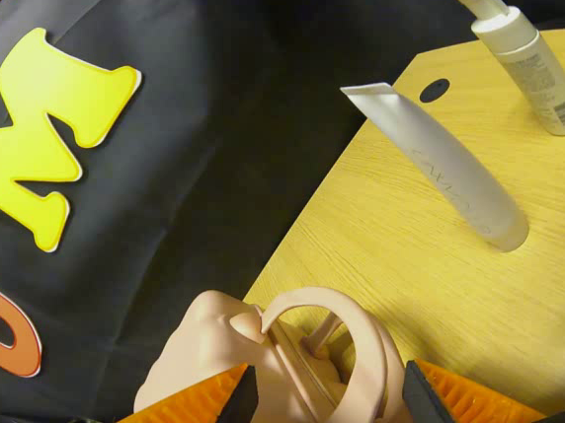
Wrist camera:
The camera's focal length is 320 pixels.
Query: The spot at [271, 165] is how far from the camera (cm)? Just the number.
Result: 45.2
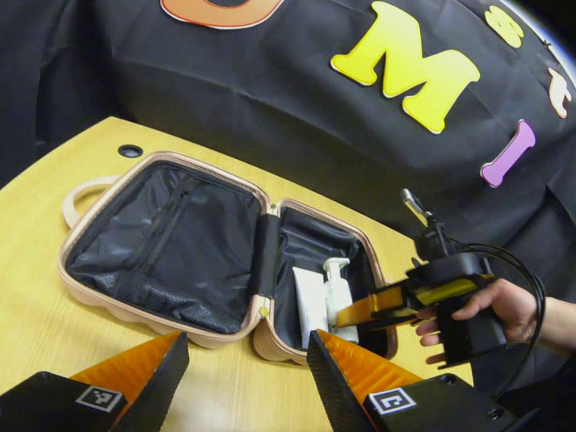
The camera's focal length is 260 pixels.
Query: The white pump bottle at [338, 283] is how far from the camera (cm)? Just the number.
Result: 43.2
